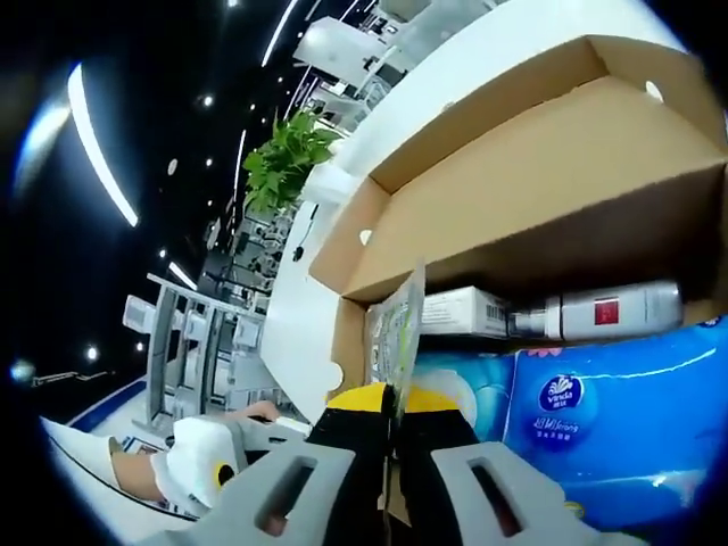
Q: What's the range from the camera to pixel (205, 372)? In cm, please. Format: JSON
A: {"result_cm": 164.8}
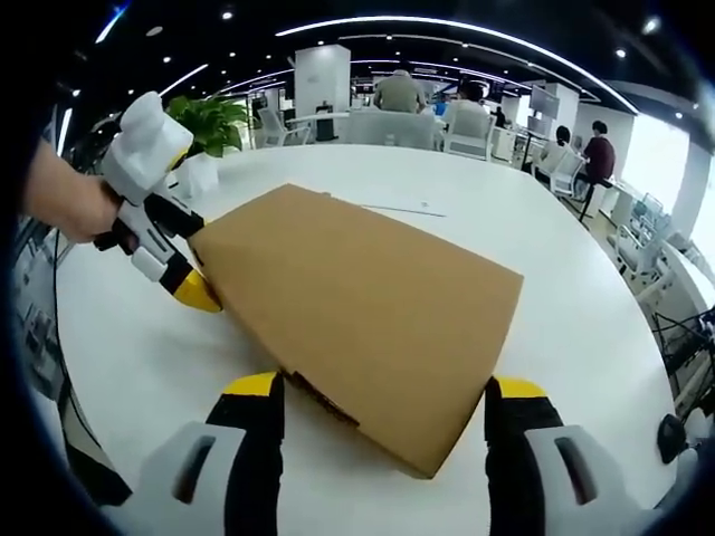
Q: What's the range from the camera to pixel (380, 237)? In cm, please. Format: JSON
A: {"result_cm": 18.3}
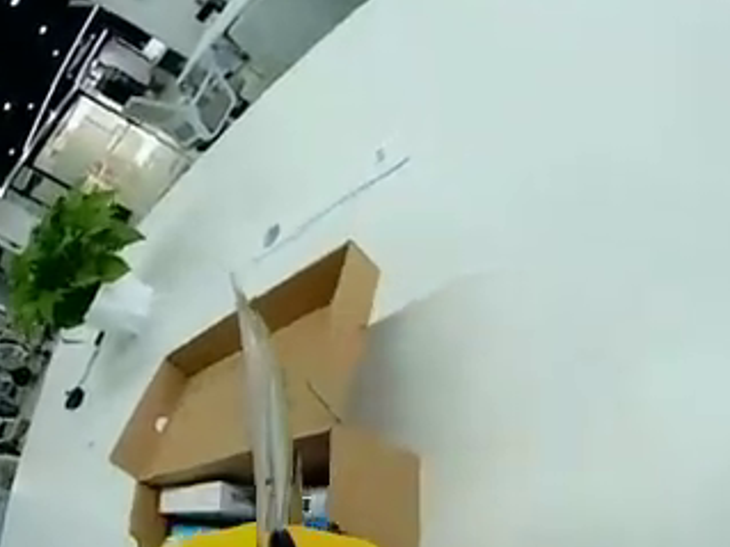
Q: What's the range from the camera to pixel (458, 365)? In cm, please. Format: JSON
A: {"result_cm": 36.6}
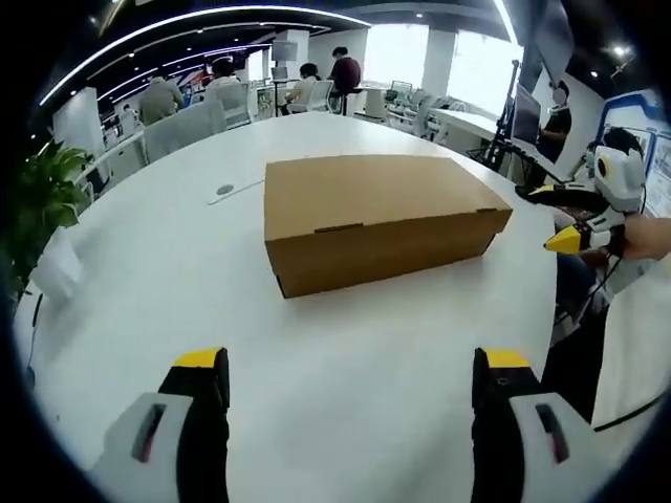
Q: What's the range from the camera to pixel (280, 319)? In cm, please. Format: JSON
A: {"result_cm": 22.2}
